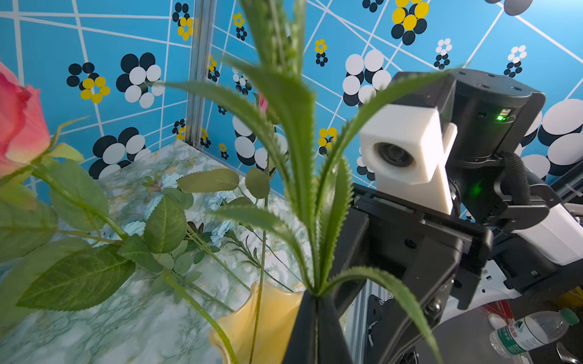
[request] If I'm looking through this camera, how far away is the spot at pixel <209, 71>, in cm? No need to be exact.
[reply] 71cm
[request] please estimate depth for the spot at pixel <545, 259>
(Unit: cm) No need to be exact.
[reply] 29cm
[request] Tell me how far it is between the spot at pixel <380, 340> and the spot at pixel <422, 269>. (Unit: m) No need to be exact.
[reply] 0.04m
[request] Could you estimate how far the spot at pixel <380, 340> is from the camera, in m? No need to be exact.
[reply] 0.11m
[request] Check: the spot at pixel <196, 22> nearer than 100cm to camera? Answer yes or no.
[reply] yes
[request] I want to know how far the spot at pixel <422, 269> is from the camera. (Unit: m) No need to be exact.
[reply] 0.12m
